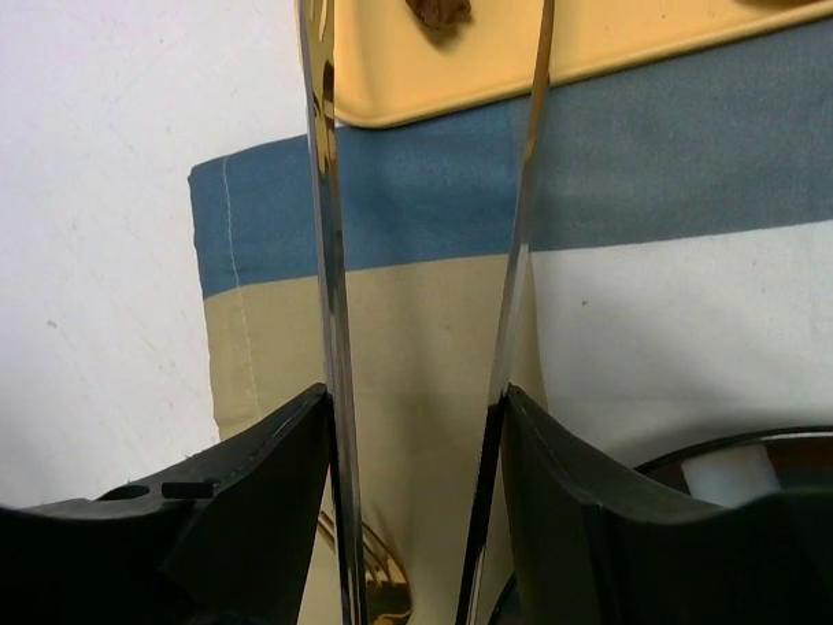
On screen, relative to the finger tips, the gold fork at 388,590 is lower.
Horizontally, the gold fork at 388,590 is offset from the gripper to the left.
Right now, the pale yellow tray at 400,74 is 5.1 in from the gripper tips.
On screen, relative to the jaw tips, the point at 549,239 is higher.
